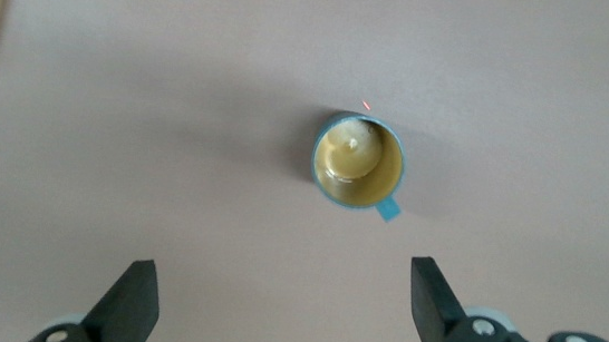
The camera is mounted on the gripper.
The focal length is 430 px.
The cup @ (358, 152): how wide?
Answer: 9.7cm
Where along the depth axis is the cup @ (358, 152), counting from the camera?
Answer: 46.4cm
